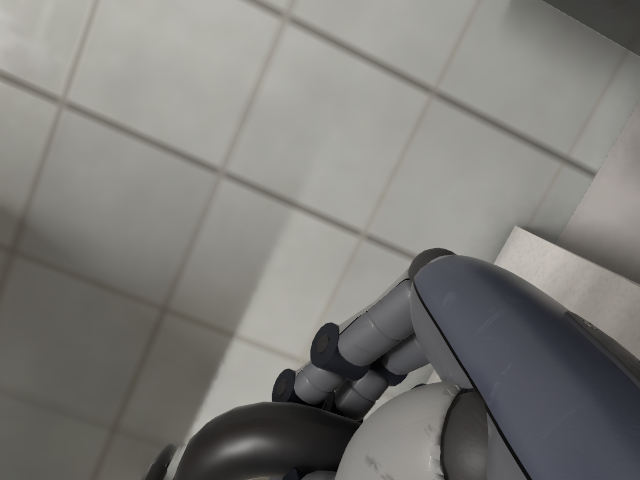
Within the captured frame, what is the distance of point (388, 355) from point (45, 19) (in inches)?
16.76

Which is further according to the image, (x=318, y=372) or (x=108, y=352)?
(x=108, y=352)

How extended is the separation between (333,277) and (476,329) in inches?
15.74

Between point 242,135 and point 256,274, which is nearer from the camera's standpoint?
point 242,135

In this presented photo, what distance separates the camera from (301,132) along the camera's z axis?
462mm

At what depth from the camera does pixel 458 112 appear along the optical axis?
1.537ft

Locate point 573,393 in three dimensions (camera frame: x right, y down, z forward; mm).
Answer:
(41, 25, 80)

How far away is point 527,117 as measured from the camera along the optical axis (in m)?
0.47

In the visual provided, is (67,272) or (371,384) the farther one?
(67,272)

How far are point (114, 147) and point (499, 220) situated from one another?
378 millimetres

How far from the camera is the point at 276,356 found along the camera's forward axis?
0.52 metres

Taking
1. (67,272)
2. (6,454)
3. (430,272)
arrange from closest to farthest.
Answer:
1. (430,272)
2. (67,272)
3. (6,454)

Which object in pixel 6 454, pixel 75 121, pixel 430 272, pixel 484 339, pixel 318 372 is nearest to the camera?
pixel 484 339

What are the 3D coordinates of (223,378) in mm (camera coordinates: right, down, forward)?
(-102, 146, 521)

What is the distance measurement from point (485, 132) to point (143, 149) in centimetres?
32.3

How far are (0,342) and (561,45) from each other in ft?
2.01

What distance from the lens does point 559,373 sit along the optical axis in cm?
8.4

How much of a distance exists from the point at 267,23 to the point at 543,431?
0.43 meters

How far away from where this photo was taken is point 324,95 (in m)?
0.46

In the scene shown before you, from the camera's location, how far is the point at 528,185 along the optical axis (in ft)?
1.61

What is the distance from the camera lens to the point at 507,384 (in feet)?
0.29

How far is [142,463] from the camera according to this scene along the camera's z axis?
54.0cm

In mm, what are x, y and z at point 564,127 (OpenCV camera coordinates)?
(237, -109, 480)
